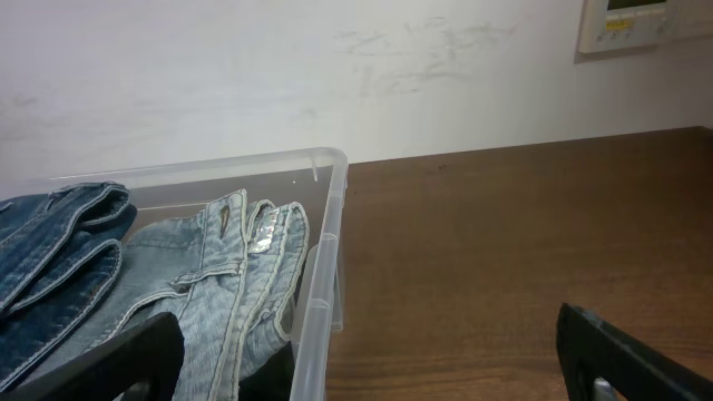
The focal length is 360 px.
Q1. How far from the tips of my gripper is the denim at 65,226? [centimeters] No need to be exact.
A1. I'd put it at 25 cm.

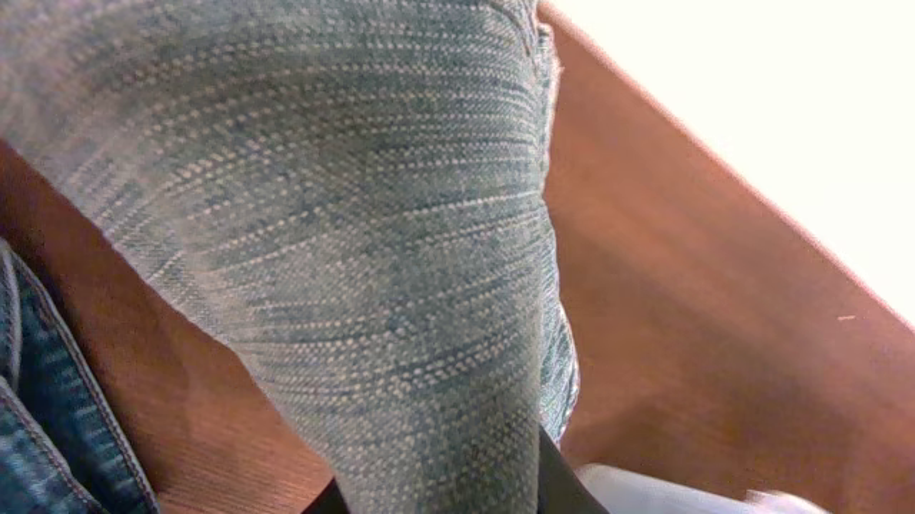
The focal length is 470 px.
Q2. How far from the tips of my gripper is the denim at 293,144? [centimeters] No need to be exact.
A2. I'd put it at 6 cm.

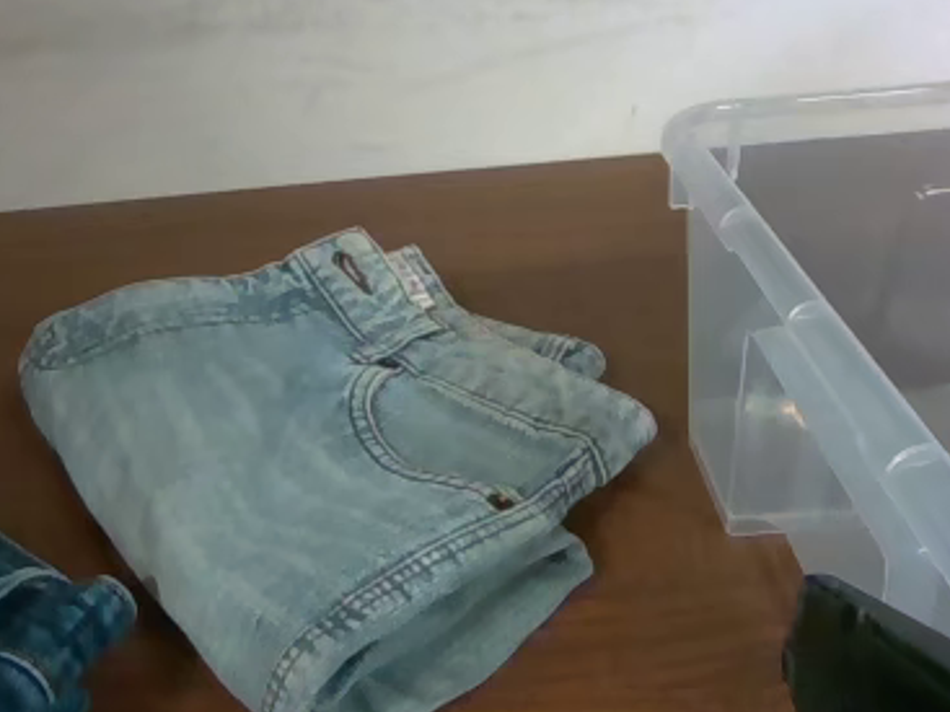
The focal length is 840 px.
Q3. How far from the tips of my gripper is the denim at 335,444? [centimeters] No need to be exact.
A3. I'd put it at 24 cm.

